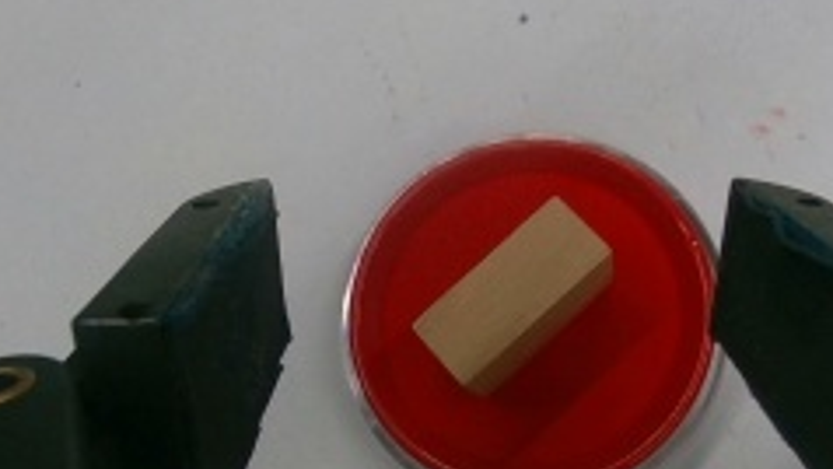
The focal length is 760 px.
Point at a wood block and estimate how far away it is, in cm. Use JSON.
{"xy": [512, 295], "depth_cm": 13.5}
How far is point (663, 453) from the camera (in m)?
0.146
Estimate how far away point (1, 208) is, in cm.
20.3
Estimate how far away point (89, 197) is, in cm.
19.9
